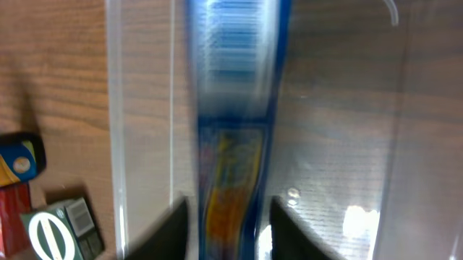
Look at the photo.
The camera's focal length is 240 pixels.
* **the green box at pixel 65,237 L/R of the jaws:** left
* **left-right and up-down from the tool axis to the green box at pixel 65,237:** 0.152 meters left, then 0.110 meters down
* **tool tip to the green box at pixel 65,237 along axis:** 0.081 meters
